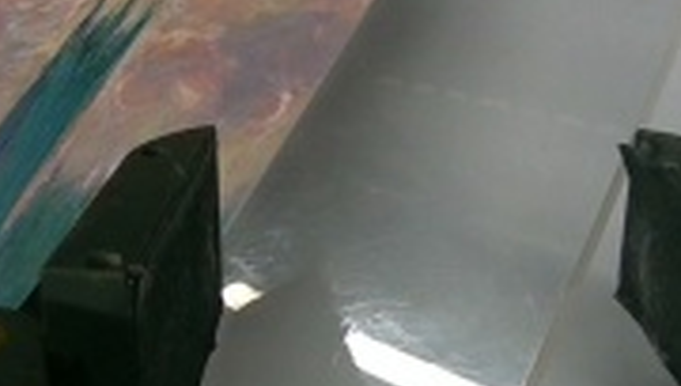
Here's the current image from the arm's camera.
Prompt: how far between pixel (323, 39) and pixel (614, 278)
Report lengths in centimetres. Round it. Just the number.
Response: 6

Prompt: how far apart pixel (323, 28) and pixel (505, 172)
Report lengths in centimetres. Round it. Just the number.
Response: 4

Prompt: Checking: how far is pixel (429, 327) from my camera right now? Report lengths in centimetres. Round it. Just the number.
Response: 14

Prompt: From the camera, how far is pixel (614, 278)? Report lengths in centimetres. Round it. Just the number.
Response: 13

